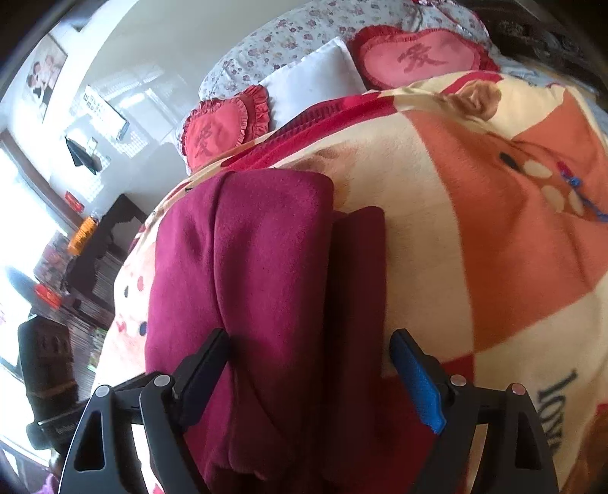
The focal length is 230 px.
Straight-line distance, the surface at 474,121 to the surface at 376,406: 34 cm.
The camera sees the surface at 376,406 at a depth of 10 cm.
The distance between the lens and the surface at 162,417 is 5 cm.
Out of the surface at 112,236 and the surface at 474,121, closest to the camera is the surface at 474,121.
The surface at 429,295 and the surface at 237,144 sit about 67 cm from each other.
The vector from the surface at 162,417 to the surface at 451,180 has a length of 19 cm.
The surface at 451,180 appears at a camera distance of 13 cm.
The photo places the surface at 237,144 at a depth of 60 cm.
